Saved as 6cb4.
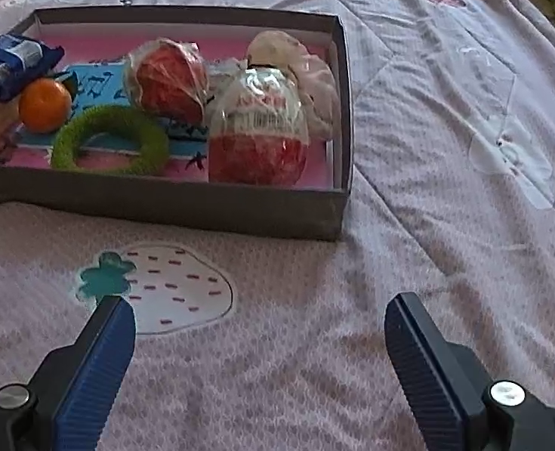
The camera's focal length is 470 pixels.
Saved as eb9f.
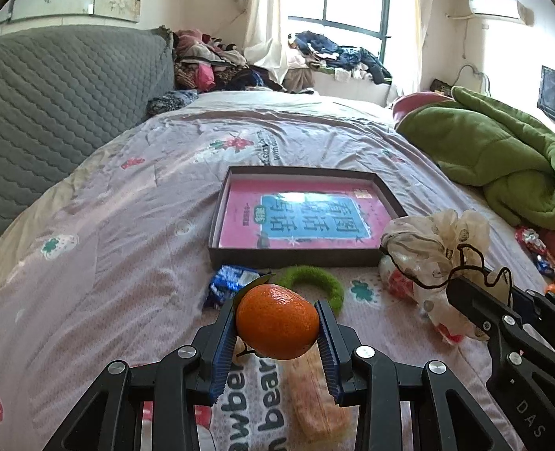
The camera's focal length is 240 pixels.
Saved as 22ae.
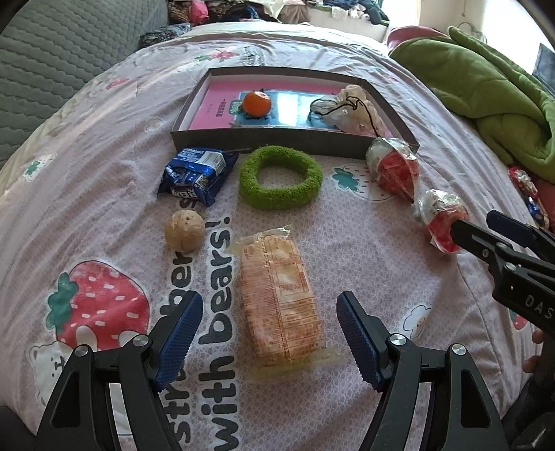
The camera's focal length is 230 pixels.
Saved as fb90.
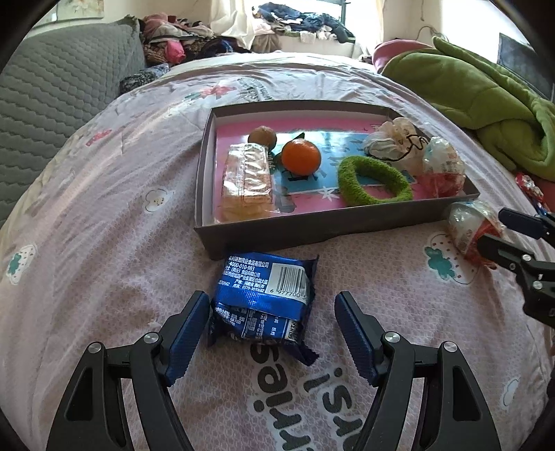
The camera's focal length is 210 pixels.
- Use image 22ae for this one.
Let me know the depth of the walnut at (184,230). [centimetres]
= 15.4
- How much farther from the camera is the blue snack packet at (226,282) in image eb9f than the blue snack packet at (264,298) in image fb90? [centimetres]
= 14.1
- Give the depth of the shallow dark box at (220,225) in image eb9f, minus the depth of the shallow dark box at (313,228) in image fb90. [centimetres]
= 20.9
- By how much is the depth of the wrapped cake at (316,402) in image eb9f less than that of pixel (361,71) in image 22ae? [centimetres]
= 31.7
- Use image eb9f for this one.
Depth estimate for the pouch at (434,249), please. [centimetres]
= 12.1
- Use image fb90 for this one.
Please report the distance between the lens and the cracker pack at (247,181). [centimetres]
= 16.0
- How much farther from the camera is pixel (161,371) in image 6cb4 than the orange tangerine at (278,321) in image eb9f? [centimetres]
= 9.3
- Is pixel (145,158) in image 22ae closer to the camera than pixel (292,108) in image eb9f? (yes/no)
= yes
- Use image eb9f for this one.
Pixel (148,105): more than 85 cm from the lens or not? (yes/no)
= yes
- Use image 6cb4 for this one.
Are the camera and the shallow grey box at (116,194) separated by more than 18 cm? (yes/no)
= yes
